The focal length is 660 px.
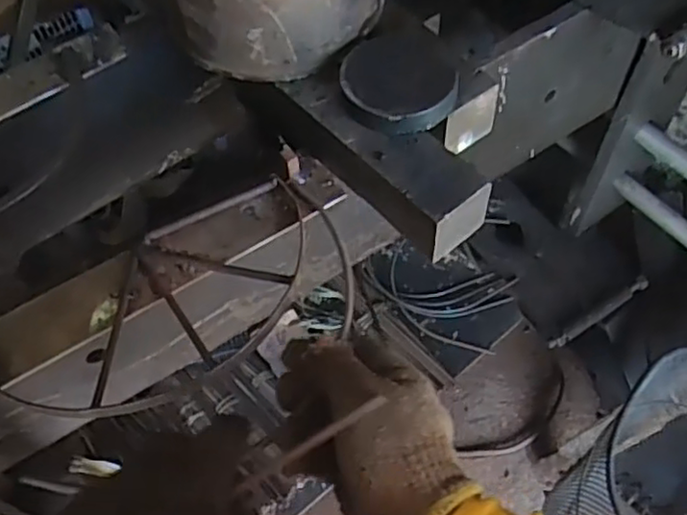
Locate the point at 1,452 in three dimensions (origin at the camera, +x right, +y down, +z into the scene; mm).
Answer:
(-277, 158, 540)

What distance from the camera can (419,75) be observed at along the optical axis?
44.5 centimetres

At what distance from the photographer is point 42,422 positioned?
543mm

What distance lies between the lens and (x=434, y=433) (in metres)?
0.35

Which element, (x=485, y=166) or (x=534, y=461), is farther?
(x=534, y=461)

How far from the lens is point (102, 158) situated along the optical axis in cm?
67.7

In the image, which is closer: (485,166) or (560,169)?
(485,166)

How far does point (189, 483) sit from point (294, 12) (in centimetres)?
29.8

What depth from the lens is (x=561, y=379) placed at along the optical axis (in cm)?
136.1

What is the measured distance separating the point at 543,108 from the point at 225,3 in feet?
1.16

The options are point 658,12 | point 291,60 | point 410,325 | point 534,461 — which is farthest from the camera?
point 534,461

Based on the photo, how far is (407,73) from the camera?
44.8 cm

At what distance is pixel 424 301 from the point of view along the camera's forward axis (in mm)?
1049

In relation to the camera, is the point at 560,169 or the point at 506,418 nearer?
the point at 560,169

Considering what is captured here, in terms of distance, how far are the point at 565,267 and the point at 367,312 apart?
33.9cm

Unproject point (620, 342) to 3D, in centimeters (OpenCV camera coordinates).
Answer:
(52.3, 16.1, 123.8)

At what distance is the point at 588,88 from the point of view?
27.13 inches

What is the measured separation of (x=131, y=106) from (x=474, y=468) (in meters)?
0.97

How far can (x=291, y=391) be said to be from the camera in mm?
393

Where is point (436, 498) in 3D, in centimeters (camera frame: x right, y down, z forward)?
(4.7, 12.2, 33.3)

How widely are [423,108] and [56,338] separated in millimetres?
279

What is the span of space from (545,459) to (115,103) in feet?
3.30

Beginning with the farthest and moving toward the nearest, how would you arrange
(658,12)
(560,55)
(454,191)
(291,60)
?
(560,55) > (658,12) > (291,60) > (454,191)
